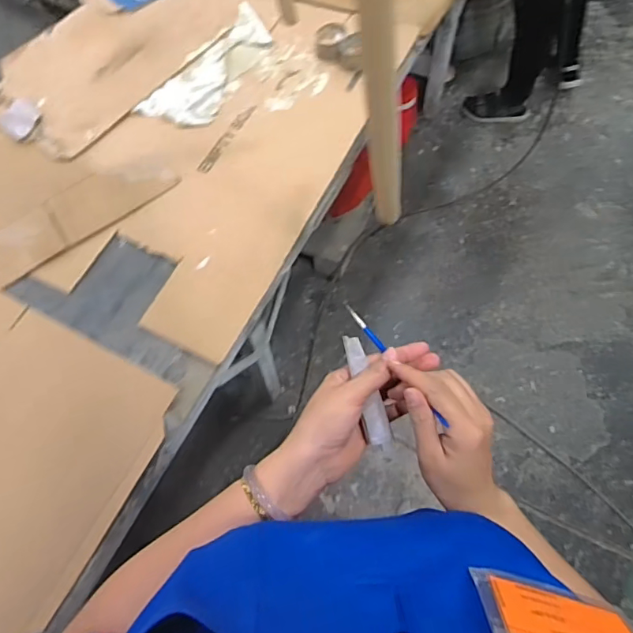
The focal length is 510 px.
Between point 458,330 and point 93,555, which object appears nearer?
point 93,555

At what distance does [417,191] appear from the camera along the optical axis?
1962mm

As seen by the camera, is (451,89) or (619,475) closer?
(619,475)

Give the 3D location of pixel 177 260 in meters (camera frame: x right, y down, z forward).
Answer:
(-0.307, -0.123, 1.121)

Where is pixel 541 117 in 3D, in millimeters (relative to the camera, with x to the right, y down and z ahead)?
(869, -771, 1955)

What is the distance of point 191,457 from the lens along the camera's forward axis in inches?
58.52

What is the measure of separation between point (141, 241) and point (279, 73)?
1.917 ft

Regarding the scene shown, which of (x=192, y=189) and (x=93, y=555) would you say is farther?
(x=192, y=189)

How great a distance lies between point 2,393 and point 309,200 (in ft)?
2.389

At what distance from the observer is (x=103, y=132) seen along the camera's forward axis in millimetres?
1257

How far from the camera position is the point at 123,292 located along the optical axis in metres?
1.095

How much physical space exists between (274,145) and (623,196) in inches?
55.26

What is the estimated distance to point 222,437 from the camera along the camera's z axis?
1.542 m

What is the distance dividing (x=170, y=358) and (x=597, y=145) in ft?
5.990

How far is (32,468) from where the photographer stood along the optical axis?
906 millimetres

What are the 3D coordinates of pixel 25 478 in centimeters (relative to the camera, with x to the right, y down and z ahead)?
(-51.6, 28.8, 89.7)

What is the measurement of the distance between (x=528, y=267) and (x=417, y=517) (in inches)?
62.23

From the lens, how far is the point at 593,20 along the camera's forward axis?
2.079m

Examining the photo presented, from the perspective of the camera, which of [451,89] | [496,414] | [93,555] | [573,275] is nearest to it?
[93,555]

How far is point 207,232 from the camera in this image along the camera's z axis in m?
1.139

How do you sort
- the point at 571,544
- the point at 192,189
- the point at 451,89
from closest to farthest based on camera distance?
the point at 192,189, the point at 571,544, the point at 451,89

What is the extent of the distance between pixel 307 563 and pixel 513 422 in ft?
4.399

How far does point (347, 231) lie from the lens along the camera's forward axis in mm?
1731
